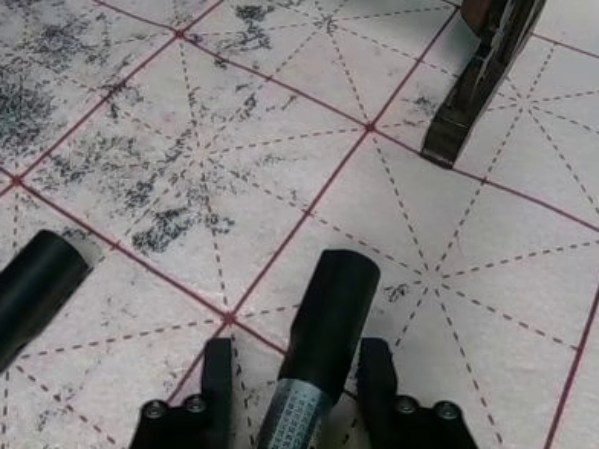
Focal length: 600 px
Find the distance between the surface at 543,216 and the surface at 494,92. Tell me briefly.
Around 2.1 inches.
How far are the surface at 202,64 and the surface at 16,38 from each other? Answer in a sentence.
My estimate is 3.6 inches.
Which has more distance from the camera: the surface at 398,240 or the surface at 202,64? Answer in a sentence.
The surface at 202,64 is further away.
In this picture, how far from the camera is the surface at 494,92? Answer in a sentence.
I'd estimate 9.6 inches.
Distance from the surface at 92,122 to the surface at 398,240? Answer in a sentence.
They're about 5.3 inches apart.
